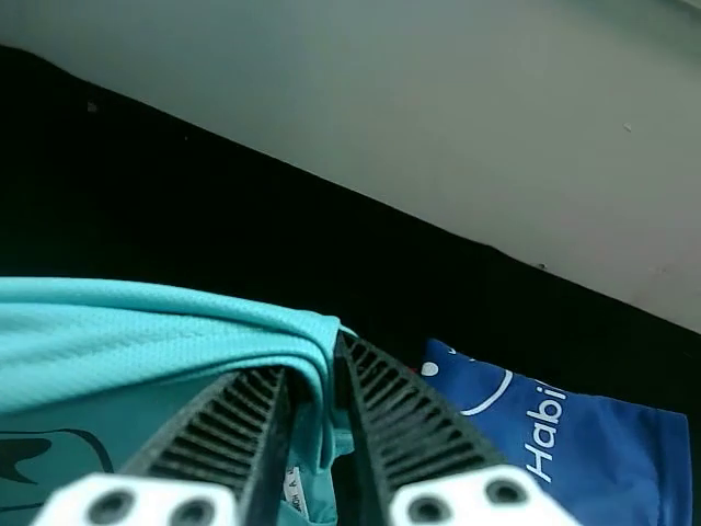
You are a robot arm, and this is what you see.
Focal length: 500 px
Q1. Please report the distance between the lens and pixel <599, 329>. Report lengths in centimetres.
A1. around 42.1 centimetres

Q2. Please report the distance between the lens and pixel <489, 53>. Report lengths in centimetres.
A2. around 31.0 centimetres

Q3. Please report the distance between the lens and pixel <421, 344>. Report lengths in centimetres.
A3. around 37.7 centimetres

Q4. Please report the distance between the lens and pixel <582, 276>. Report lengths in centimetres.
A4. around 43.9 centimetres

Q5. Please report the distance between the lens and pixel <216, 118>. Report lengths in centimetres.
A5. around 42.6 centimetres

